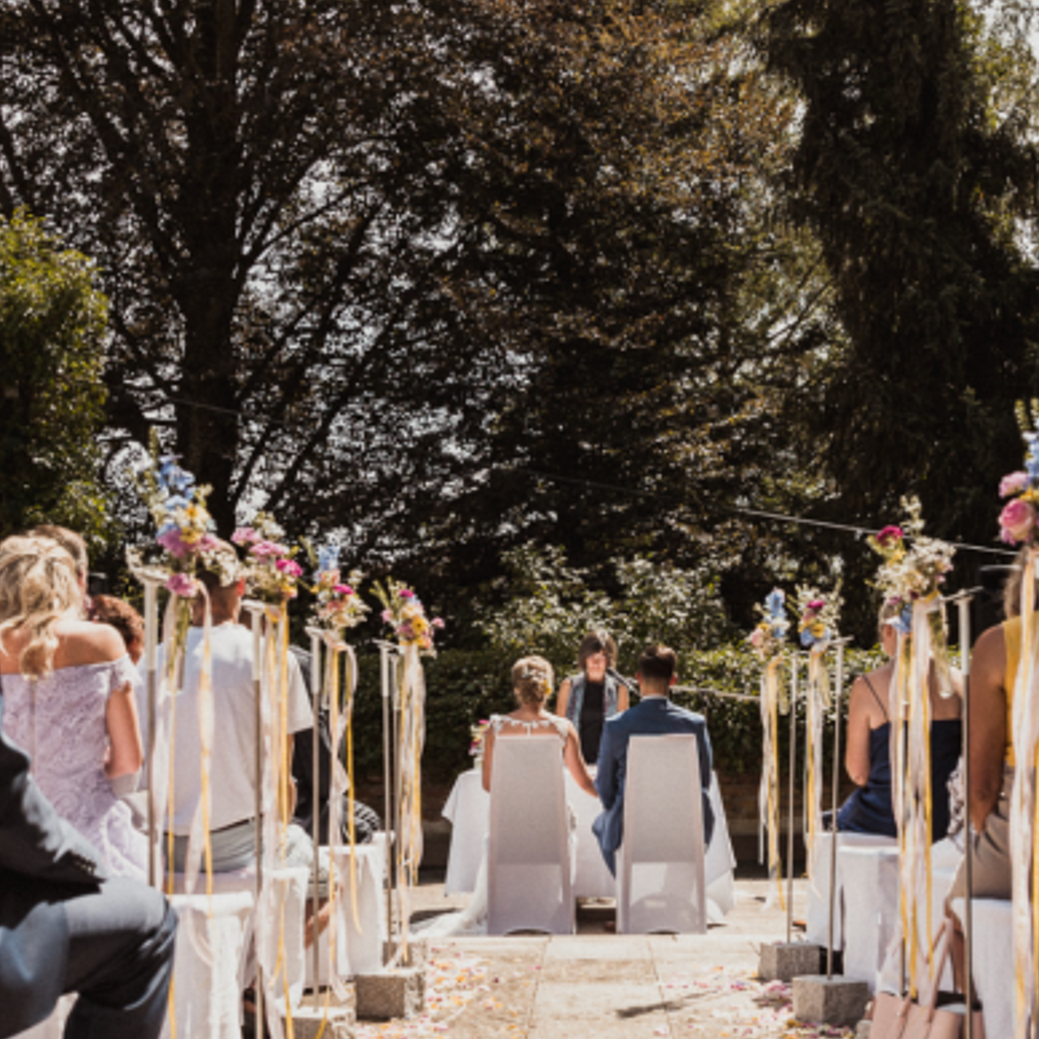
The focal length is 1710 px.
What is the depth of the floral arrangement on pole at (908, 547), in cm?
513.7
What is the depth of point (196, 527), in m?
4.520
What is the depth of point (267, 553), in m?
5.078
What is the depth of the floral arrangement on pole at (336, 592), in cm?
623.0
